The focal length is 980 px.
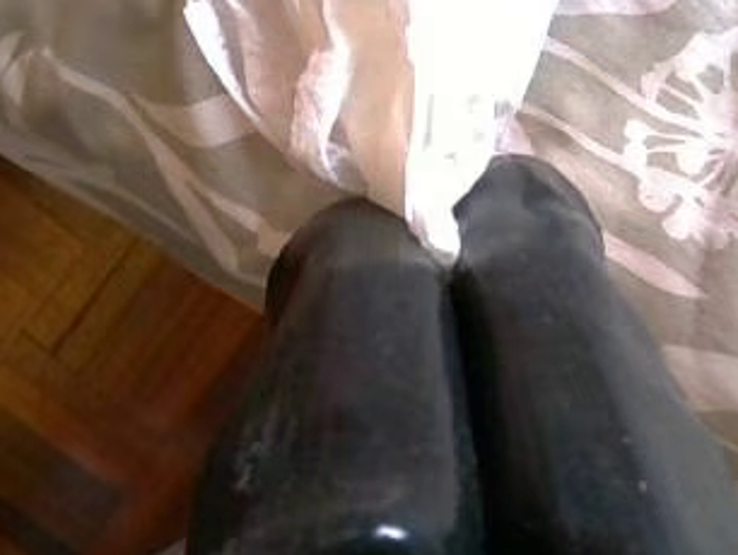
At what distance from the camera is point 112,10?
24.8 centimetres

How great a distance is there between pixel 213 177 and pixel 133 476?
462mm

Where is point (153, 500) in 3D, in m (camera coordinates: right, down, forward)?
(-0.153, 0.158, 0.675)

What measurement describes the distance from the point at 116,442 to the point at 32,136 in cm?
41.5

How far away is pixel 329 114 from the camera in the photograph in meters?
0.088

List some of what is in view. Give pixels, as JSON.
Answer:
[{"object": "thin white plastic wrapper", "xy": [341, 3]}]

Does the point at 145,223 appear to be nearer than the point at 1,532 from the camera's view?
Yes

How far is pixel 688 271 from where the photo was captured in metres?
0.236

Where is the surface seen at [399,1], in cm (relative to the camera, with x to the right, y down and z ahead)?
(0.3, -2.4, 8.5)

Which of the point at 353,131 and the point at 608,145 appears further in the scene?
the point at 608,145

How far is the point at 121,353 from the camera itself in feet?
2.222

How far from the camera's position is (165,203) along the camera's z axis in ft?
0.924

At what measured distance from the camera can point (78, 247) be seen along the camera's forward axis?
679mm

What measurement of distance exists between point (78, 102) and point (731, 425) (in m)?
0.195

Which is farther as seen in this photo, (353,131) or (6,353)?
(6,353)

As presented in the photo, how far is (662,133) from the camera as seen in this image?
0.762 ft

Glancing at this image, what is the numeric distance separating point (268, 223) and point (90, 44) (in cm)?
6.4

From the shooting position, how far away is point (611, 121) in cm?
23.3
